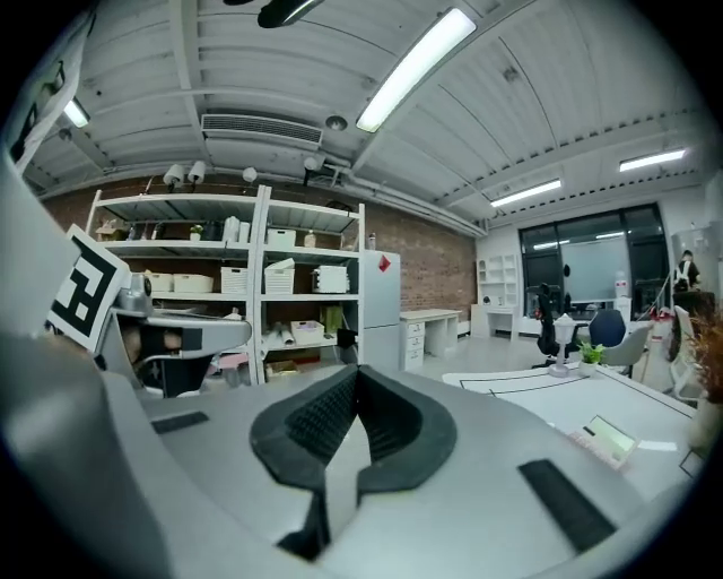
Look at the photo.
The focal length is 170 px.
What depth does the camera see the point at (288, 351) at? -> Estimated at 1.79 meters.
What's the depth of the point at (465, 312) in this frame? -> About 3.52 meters.
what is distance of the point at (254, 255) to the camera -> Its depth is about 1.24 meters.
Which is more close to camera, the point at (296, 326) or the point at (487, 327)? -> Should be the point at (296, 326).
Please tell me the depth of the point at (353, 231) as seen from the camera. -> I'd say 2.30 meters.
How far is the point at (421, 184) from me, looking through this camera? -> Maybe 2.54 meters.
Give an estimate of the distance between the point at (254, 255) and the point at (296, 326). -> Roughly 0.75 meters in a straight line.
